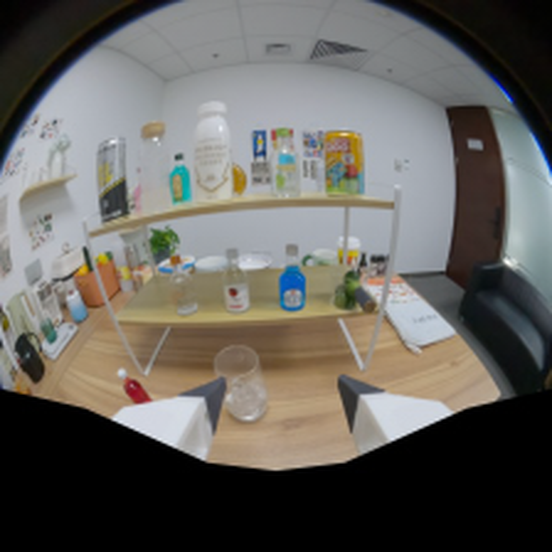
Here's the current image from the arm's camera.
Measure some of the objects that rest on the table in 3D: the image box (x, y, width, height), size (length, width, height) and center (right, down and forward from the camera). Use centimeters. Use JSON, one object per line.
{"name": "clear drinking glass", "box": [214, 345, 52, 76], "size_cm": [6.9, 6.6, 13.2], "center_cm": [-5.1, 17.6, 29.7]}

